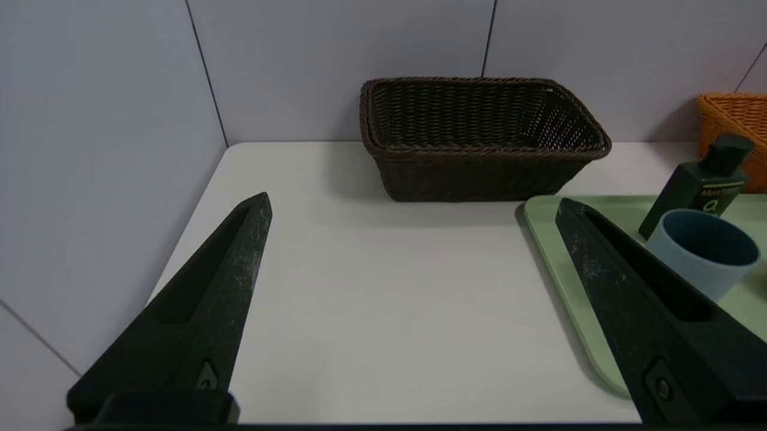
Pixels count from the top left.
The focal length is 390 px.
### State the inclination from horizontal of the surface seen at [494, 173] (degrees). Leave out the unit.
69

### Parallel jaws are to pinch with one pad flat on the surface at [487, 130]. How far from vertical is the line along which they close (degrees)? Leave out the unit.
81

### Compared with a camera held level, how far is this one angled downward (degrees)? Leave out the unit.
41

